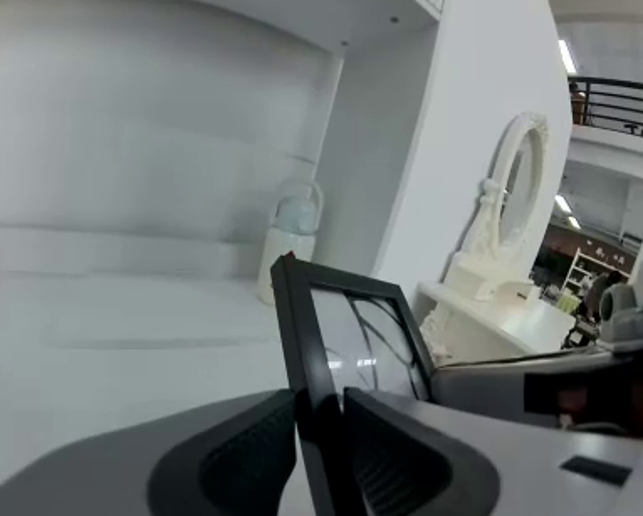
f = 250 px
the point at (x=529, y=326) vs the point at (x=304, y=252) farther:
point at (x=529, y=326)
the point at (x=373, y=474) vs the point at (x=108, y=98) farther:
point at (x=108, y=98)
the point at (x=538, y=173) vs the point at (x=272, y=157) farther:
point at (x=538, y=173)
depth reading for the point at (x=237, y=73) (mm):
384
